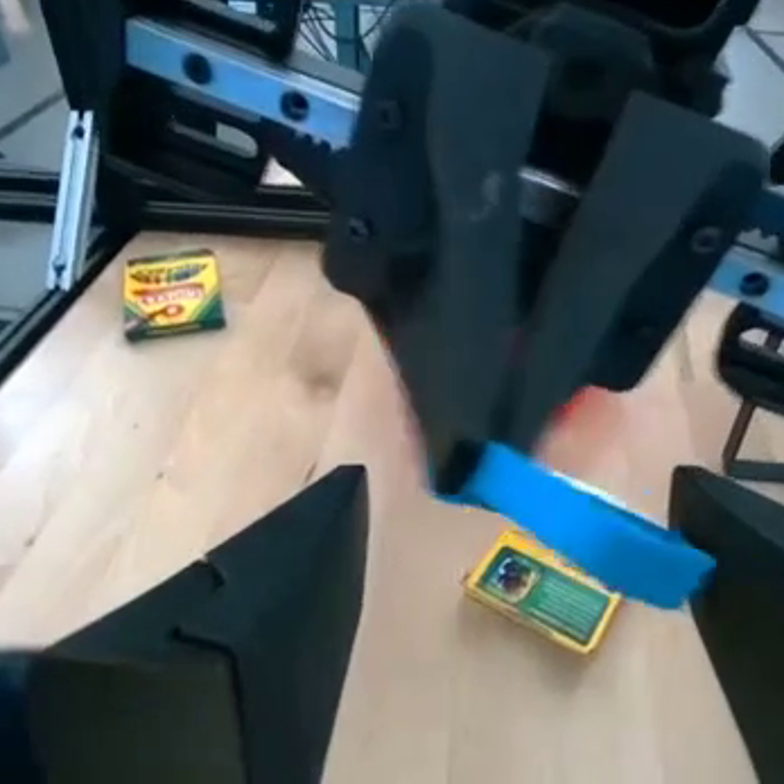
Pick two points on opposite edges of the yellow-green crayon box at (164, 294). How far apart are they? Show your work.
Actual size ≈ 7.1 cm
Edges: (124, 301), (218, 287)
Size in the image = √((218 - 124)² + (301 - 287)²) = 95 px
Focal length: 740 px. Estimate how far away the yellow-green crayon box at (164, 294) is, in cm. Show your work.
Distance = focal length × actual size / size in the image = 740 × 7.1 / 95 = 55.3 cm
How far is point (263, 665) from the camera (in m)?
0.062
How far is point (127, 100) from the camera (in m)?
0.152
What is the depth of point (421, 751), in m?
0.317
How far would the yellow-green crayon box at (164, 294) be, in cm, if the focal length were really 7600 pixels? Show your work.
Distance = focal length × actual size / size in the image = 7600 × 7.1 / 95 = 568.0 cm
